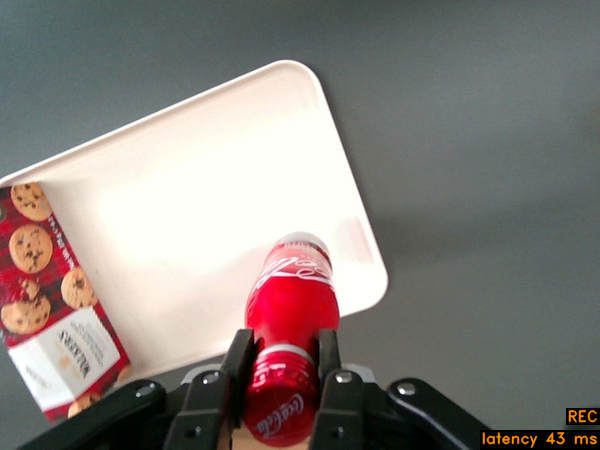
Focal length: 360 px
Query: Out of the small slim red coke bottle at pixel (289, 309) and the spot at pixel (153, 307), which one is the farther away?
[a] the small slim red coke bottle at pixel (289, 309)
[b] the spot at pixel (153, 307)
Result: [b] the spot at pixel (153, 307)
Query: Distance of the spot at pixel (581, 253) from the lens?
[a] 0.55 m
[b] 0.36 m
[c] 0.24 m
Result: [b] 0.36 m
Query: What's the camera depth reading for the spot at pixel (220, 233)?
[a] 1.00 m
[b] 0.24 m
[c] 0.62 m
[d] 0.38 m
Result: [d] 0.38 m
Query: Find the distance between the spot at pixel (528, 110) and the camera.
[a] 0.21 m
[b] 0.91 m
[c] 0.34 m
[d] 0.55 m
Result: [c] 0.34 m
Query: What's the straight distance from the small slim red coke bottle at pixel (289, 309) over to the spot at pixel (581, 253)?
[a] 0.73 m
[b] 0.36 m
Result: [b] 0.36 m
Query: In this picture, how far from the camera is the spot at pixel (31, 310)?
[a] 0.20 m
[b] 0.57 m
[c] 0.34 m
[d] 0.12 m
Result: [c] 0.34 m
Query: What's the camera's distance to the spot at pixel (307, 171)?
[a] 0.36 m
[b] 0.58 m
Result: [a] 0.36 m
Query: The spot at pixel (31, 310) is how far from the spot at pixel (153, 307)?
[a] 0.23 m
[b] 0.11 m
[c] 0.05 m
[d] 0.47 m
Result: [b] 0.11 m
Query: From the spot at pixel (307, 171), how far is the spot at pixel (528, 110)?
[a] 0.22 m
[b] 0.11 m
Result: [a] 0.22 m
